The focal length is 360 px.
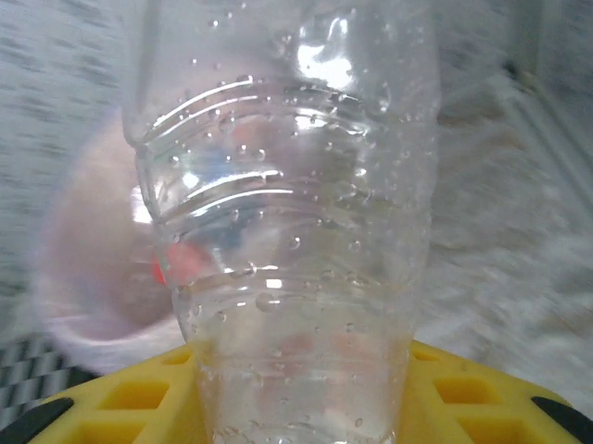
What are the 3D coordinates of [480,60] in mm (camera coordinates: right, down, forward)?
(283, -251, 555)

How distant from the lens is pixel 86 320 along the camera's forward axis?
0.307m

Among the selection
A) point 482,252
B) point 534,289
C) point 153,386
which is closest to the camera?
point 153,386

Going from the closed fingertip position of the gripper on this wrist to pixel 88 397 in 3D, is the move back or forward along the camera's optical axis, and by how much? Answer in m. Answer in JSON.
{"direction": "back", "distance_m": 0.029}

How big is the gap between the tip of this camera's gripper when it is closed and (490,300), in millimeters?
394

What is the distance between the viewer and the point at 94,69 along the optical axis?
0.482 metres

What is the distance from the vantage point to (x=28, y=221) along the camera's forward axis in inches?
28.47

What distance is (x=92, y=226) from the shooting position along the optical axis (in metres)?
0.378

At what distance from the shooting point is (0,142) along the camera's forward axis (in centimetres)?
55.6

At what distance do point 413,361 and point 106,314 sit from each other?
0.333m

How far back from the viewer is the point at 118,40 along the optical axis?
45.4 cm

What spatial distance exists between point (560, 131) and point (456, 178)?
15.7 centimetres

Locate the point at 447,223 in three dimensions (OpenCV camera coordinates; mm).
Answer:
(198, 1, 476)

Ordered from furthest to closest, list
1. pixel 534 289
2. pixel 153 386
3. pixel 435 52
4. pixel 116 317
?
pixel 435 52 > pixel 534 289 > pixel 116 317 > pixel 153 386

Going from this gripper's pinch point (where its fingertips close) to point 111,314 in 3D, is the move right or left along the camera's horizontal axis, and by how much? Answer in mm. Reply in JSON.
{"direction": "left", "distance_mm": 177}

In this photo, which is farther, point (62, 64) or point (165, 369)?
point (62, 64)

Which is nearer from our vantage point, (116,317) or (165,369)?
(165,369)

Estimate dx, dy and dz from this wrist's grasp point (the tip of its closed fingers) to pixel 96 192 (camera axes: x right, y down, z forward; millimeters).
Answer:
(-216, -67, 291)

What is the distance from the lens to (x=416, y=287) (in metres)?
0.450

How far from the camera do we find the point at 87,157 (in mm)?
374

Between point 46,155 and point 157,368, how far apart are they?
659 millimetres

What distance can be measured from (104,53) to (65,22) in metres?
0.049

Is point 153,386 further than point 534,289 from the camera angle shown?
No

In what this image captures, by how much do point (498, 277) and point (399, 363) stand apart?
40.7 centimetres

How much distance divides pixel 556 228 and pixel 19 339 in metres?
1.023

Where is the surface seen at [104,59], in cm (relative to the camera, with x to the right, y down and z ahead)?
(-25.5, -21.5, 47.2)

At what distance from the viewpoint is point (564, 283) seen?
1.276ft
